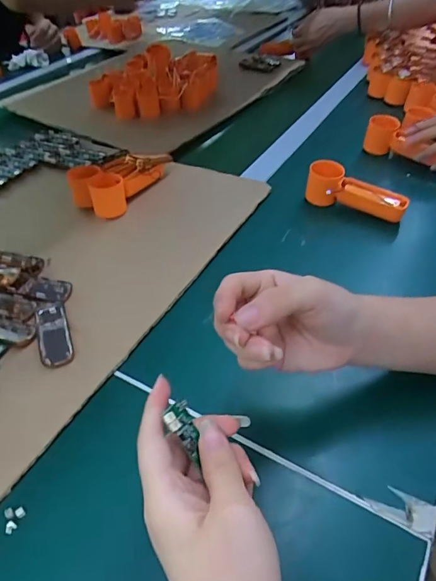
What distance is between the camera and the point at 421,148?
0.58 metres

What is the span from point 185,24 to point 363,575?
4.538ft

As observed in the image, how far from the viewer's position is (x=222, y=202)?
1.959 ft

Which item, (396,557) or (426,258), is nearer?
(396,557)

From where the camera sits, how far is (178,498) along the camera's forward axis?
0.20m

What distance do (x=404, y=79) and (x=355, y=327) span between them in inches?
25.51

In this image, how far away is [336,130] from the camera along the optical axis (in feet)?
2.40

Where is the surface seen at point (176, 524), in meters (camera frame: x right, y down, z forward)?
(-0.020, 0.113, 0.198)

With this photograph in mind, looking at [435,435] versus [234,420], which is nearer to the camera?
[234,420]

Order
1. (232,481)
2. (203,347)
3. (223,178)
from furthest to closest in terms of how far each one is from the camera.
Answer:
(223,178) > (203,347) > (232,481)

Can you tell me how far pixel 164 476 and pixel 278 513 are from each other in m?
0.13

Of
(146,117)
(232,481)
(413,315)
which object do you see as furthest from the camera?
(146,117)

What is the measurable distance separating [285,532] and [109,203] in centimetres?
41.2

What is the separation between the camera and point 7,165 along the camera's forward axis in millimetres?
636

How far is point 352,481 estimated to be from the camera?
0.30 metres

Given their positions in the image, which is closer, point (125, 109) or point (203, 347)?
point (203, 347)

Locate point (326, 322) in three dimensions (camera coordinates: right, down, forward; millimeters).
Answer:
(71, 21, 269)

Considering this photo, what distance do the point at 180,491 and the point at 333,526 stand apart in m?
0.15

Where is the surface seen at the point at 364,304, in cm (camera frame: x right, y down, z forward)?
(10.4, 1.0, 29.1)

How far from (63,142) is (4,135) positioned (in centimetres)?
23.8

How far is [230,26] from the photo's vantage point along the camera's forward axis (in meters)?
1.21

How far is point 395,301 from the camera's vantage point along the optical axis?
0.32 meters

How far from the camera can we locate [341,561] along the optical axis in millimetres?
280
